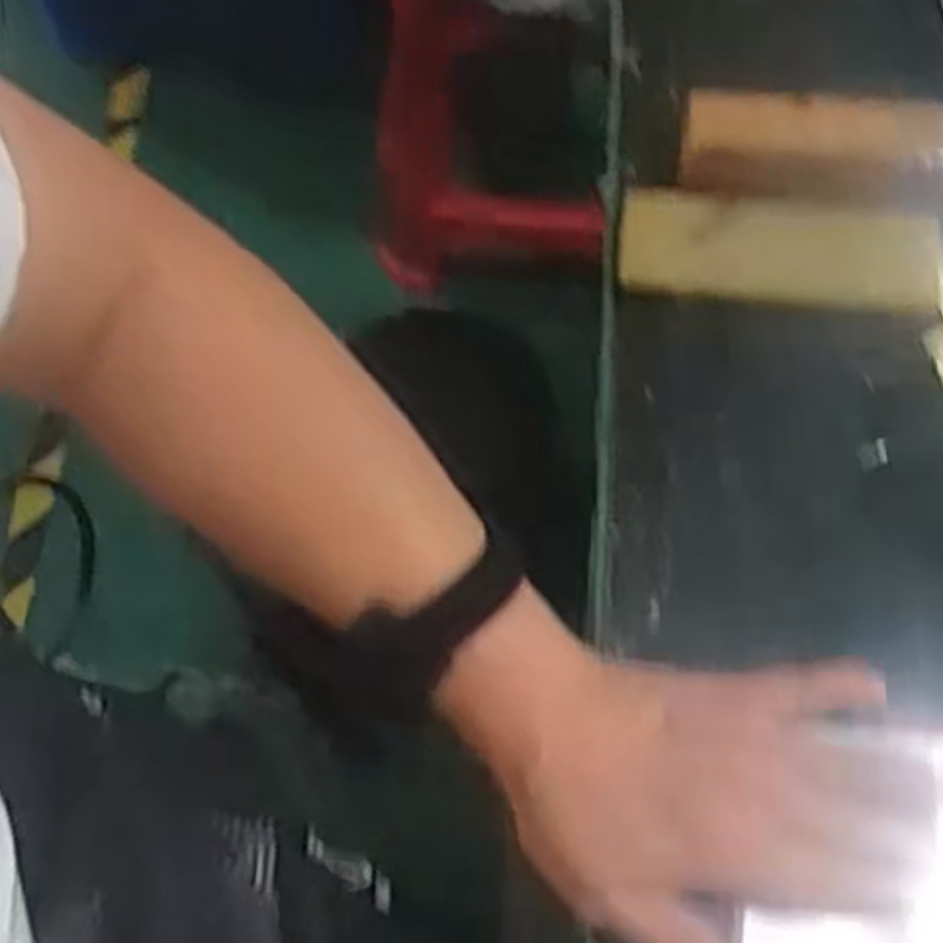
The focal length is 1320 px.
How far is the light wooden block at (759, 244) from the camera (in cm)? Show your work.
Endpoints: (619, 238), (940, 266)
Actual span ≈ 14.7 cm
Span in pixels = sqrt((940 - 619)^2 + (266 - 238)^2) = 322 px
Distance = focal length * actual span / span in pixels = 1320 * 14.7 / 322 = 60.3 cm
